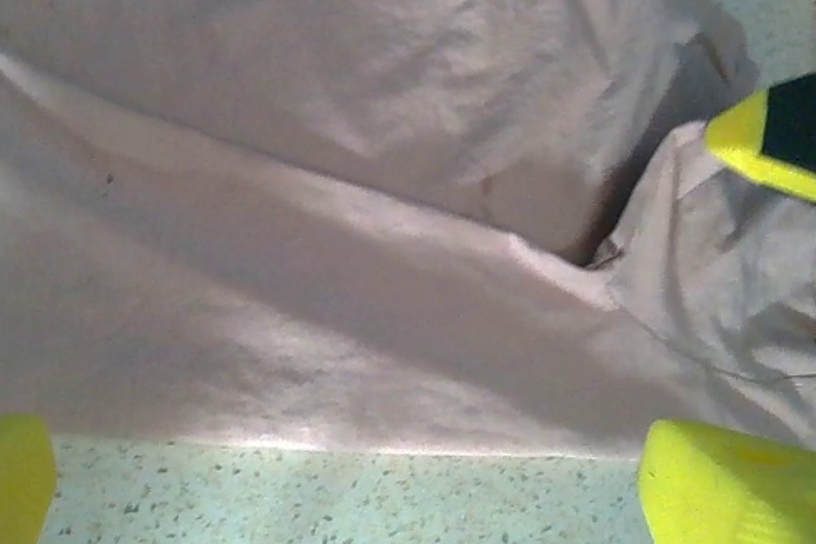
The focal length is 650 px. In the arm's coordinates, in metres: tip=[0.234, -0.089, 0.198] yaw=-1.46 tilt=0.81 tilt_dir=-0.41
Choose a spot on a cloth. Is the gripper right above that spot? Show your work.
Cloth: at (219, 197)
Going straight down, the gripper lands at: (125, 385)
Offset right in the picture: about 0.034 m
Offset up in the picture: about 0.080 m
Picture right, in the arm's axes = (cos(yaw), sin(yaw)) = (cos(-1.46), sin(-1.46)) = (0.111, -0.994)
Picture up, in the arm's axes = (-sin(yaw), cos(yaw)) = (0.994, 0.111)
Move = offset right * picture right + offset up * picture up = 0.034 * (0.111, -0.994) + 0.080 * (0.994, 0.111) = (0.083, -0.025) m
Target = tip + move = (0.234, -0.089) + (0.083, -0.025) = (0.317, -0.114) m
Distance to move = sqrt(0.083^2 + (-0.025)^2) = 0.087 m
Lined up (within 0.02 m)? 0.087 >= 0.02, so no
